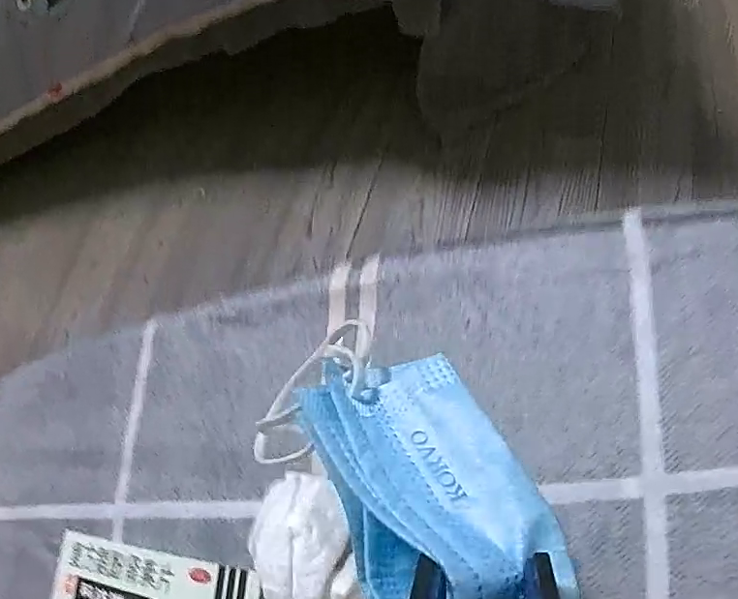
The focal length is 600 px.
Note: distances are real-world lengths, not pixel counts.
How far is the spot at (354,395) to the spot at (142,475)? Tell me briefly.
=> About 180 millimetres apart.
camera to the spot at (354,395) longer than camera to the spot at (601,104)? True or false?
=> false
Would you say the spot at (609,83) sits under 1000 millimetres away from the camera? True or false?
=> true
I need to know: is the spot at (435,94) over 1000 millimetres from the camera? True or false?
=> false
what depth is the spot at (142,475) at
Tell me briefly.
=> It's 275 millimetres away.
